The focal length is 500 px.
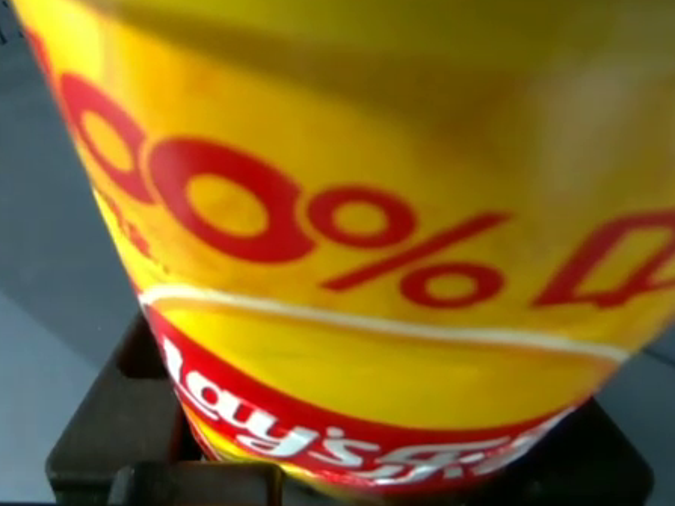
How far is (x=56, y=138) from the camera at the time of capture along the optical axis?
0.31m

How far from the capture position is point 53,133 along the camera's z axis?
0.32 metres

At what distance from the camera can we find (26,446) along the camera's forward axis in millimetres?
192

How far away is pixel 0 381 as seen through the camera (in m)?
0.21

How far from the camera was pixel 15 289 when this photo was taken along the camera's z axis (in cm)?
23.9

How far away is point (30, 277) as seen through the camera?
24.4cm

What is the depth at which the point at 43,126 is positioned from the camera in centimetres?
32.0

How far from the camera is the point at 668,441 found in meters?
0.22

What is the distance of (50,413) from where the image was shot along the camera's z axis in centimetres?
20.2
